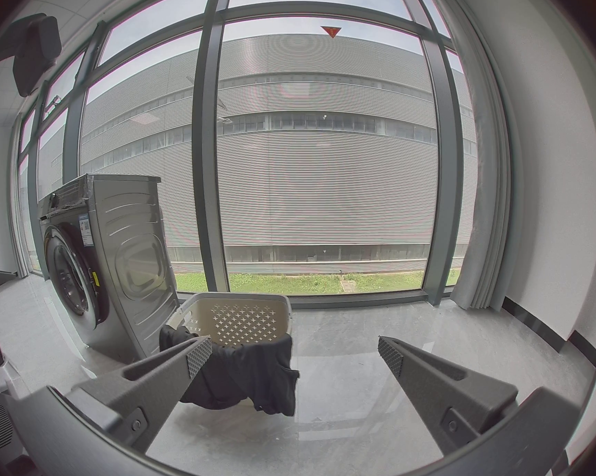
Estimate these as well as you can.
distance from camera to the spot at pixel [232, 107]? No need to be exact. Approximately 34 in.
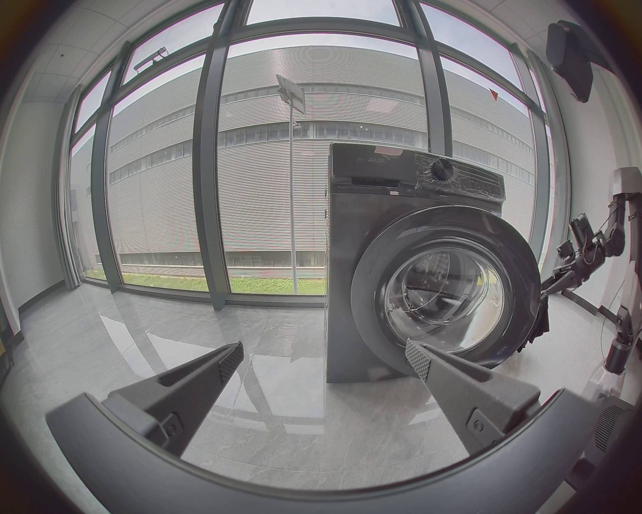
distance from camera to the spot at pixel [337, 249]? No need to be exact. Approximately 17 in.
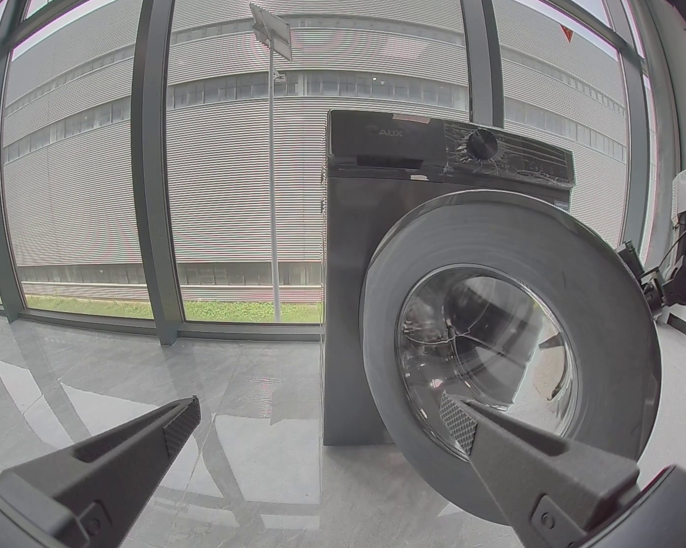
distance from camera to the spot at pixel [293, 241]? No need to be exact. Approximately 44 in.
